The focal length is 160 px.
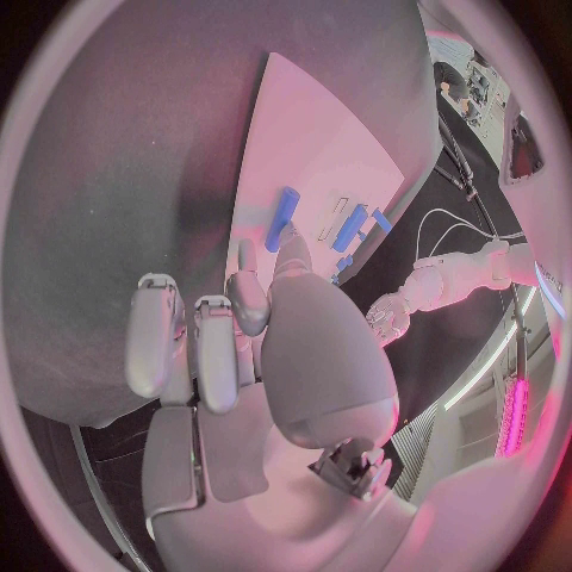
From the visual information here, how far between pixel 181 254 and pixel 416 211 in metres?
0.83

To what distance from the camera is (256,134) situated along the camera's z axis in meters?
0.08

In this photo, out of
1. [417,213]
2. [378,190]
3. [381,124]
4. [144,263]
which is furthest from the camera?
[417,213]

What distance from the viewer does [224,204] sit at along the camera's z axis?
0.10 metres

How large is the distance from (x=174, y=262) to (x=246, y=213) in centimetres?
6.4

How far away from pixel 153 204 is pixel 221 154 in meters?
0.05

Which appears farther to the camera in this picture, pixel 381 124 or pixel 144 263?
pixel 381 124

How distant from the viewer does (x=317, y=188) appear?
0.15 metres

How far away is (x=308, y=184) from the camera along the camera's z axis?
134 mm

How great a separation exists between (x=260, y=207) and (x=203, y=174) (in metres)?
0.05

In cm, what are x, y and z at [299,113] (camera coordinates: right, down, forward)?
(1.3, -8.9, 8.2)

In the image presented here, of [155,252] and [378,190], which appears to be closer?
[155,252]

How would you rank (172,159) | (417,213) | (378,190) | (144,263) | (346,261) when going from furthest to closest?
(417,213), (346,261), (378,190), (144,263), (172,159)

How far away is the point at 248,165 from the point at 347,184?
13.0 cm

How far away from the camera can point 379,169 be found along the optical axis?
7.28 inches

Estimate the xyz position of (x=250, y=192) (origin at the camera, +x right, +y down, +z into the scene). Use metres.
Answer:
(-0.021, -0.053, 0.107)

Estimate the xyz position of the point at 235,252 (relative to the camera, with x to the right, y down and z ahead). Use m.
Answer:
(-0.040, -0.024, 0.141)

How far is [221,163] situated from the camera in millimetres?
83

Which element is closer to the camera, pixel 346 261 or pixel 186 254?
pixel 186 254

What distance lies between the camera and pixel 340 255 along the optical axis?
0.33 m

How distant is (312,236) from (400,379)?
48.60 inches

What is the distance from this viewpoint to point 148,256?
0.296ft

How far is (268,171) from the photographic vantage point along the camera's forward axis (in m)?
0.10
